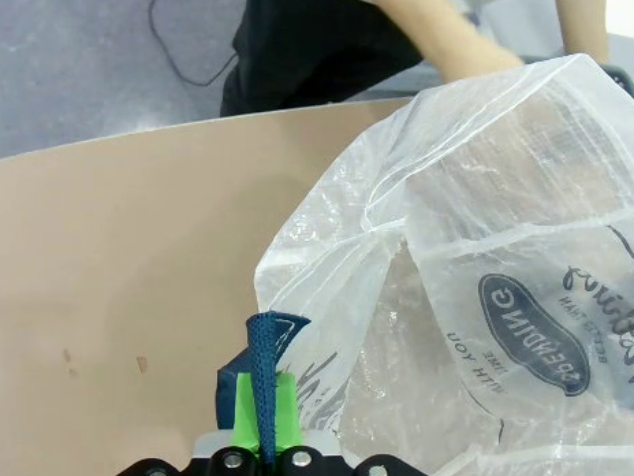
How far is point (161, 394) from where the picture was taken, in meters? 0.353 m.
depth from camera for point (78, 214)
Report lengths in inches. 14.3 in.
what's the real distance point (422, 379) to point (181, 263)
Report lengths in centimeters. 23.1 cm.
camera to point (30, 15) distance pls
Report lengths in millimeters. 1239 mm.
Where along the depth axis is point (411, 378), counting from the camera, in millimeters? 417 mm.
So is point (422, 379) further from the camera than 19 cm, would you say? Yes.
